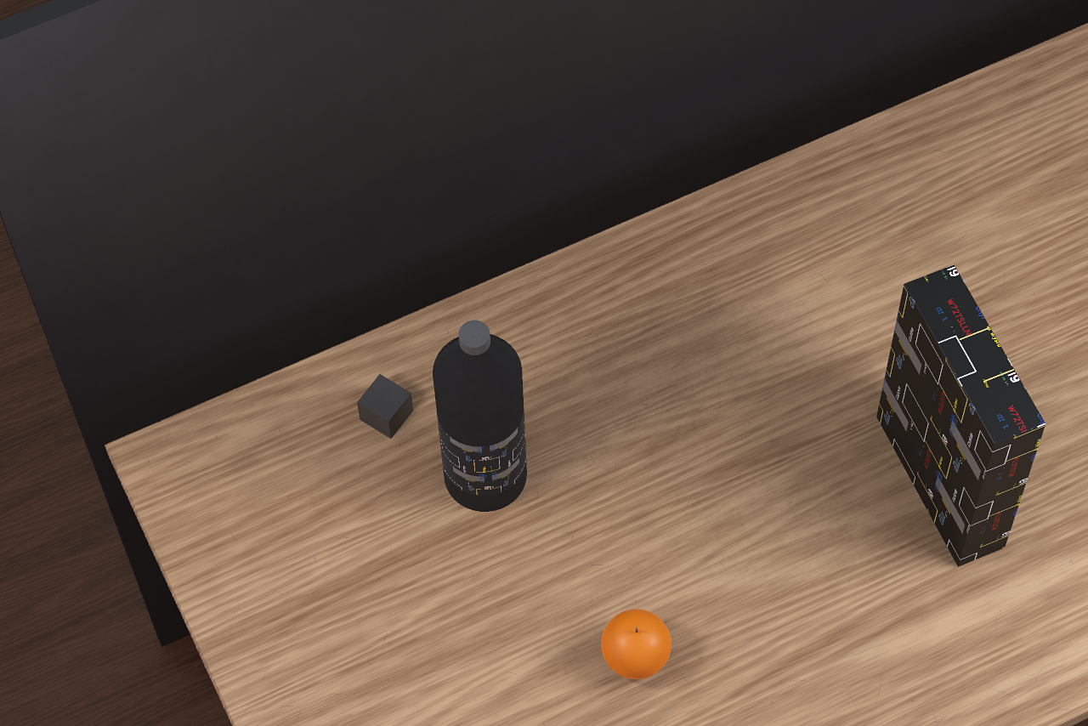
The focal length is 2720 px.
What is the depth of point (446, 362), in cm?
264.1
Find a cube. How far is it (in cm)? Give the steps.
Location: (385, 405)
Endpoints: (372, 427), (398, 385)
Size in the image = √((398 − 372)² + (427 − 385)²) = 49 px
Real size ≈ 5.3 cm
Distance from the camera = focal length × real size ÷ size in the image = 2720 × 5.3 ÷ 49 = 294.2 cm
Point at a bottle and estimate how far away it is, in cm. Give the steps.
Location: (480, 418)
Endpoints: (438, 419), (523, 411)
Size in the image = √((523 − 438)² + (419 − 411)²) = 85 px
Real size ≈ 8.5 cm
Distance from the camera = focal length × real size ÷ size in the image = 2720 × 8.5 ÷ 85 = 272.0 cm
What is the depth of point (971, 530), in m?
2.736
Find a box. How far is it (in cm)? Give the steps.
Location: (958, 415)
Endpoints: (899, 307), (1014, 518)
Size in the image = √((1014 − 899)² + (518 − 307)²) = 240 px
Real size ≈ 25.2 cm
Distance from the camera = focal length × real size ÷ size in the image = 2720 × 25.2 ÷ 240 = 285.6 cm
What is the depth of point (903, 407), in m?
2.793
